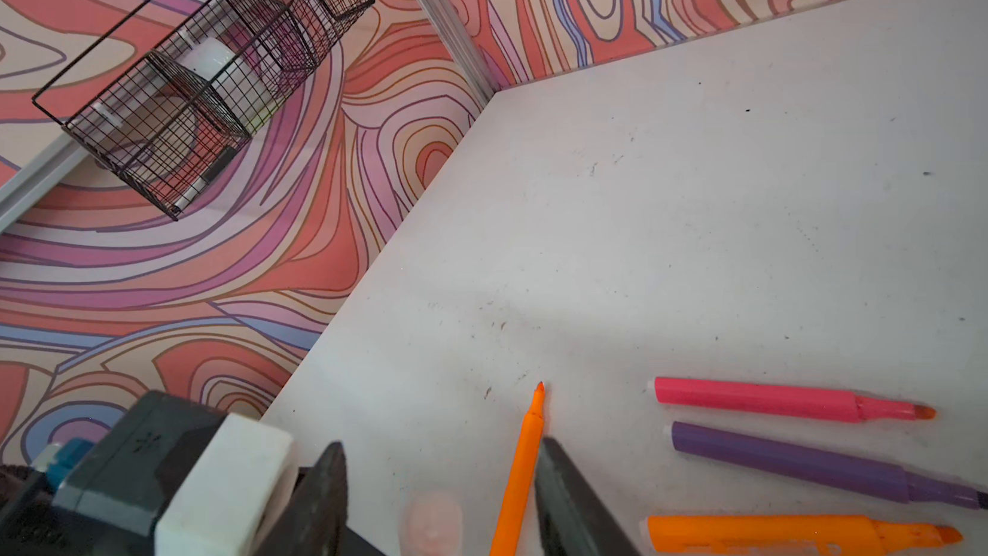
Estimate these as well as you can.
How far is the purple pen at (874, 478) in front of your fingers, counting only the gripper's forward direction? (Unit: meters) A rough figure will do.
about 0.05m

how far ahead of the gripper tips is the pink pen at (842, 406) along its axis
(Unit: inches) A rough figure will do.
about 3in

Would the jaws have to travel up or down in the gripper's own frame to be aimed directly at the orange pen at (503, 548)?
down

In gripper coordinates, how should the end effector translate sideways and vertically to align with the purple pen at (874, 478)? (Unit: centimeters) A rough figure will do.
20cm right, then 9cm down

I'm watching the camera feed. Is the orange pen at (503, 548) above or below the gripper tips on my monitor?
below

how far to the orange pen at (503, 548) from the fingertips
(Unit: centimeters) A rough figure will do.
about 22cm

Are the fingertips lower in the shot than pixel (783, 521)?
nope

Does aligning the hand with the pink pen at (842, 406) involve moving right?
yep

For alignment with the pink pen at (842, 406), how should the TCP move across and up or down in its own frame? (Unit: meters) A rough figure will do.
0.21m right, then 0.08m down

